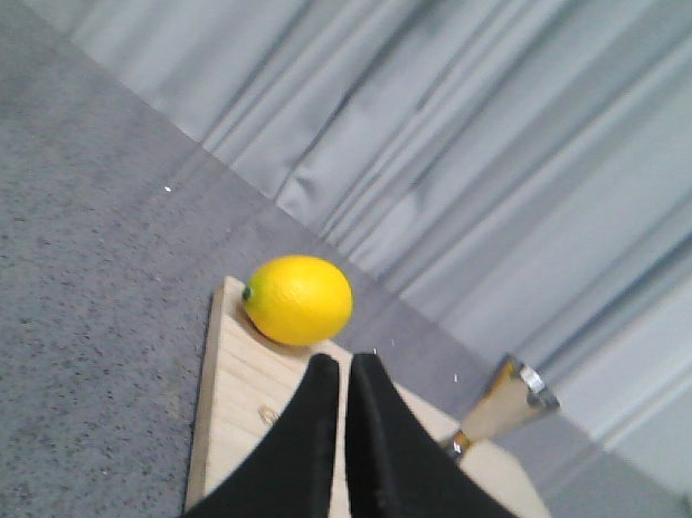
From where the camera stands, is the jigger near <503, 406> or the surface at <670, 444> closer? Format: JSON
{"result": "jigger near <503, 406>"}
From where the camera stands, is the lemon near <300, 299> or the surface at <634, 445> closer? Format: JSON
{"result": "lemon near <300, 299>"}
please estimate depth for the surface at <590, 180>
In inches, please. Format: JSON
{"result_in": 32.4}
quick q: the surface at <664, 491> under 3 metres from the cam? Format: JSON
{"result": true}
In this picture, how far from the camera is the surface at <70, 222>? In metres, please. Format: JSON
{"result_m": 0.367}
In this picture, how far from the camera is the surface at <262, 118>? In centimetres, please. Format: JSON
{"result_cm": 70.0}
